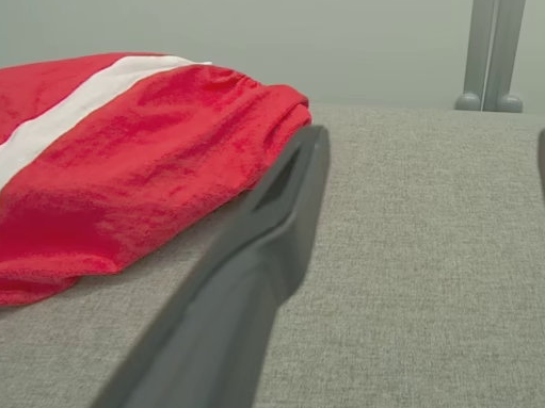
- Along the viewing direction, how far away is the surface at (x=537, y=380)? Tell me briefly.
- The surface at (x=537, y=380) is at a depth of 22.7 centimeters.
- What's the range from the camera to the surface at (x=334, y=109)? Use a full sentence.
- Measured from the camera, the surface at (x=334, y=109) is 46.8 centimeters away.
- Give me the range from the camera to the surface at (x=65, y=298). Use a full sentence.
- The distance between the lens and the surface at (x=65, y=298) is 30.7 centimeters.
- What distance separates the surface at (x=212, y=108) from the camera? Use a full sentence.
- The estimated depth of the surface at (x=212, y=108) from the camera is 33.8 centimeters.
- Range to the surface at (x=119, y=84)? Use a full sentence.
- In camera coordinates, the surface at (x=119, y=84) has a depth of 33.0 centimeters.
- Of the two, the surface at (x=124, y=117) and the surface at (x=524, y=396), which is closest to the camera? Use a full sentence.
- Between the surface at (x=124, y=117) and the surface at (x=524, y=396), the lens is nearest to the surface at (x=524, y=396).
